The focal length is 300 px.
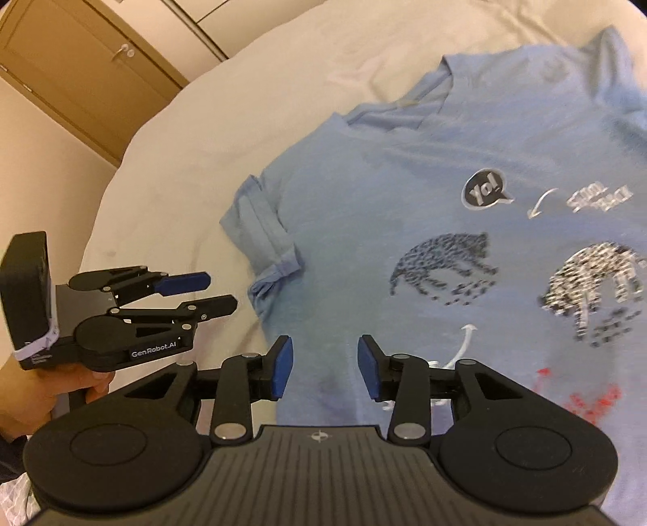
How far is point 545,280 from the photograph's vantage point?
0.557 ft

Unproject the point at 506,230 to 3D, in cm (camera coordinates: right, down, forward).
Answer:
(15.0, -3.4, 20.3)

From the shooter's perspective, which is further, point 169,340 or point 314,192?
point 314,192

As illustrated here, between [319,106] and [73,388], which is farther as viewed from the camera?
[319,106]

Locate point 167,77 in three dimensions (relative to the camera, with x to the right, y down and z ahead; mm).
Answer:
(-837, -1088, 1247)

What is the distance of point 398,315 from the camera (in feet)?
0.72

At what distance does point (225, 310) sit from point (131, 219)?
51.4 centimetres

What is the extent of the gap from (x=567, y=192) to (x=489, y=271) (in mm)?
108

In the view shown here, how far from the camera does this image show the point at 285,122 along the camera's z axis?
0.42 meters

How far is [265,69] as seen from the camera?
55.8cm

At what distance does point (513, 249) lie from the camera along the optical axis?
0.638 ft

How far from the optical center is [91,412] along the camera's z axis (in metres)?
0.05

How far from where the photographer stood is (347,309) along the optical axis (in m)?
0.24

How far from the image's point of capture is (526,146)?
8.50 inches

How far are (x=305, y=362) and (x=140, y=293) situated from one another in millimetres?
146

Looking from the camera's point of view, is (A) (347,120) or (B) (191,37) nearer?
(A) (347,120)

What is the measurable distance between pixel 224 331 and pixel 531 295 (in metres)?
0.29
